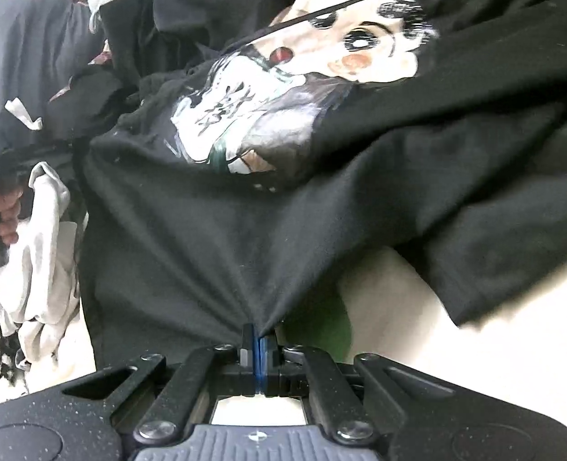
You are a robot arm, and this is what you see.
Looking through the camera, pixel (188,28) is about 32.2 centimetres away.
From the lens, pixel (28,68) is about 53.3 centimetres away.
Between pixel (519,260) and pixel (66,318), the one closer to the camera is pixel (519,260).
